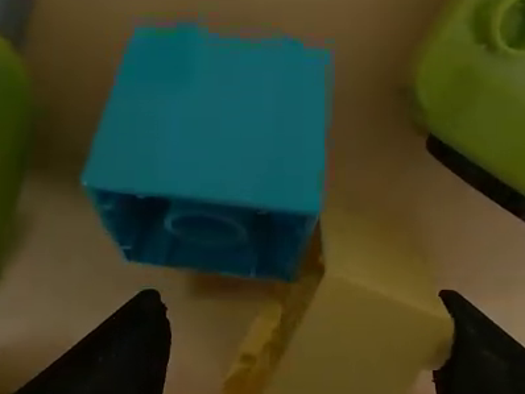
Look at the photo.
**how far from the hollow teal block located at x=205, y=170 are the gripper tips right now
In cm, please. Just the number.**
5

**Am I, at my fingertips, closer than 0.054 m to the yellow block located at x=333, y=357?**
yep

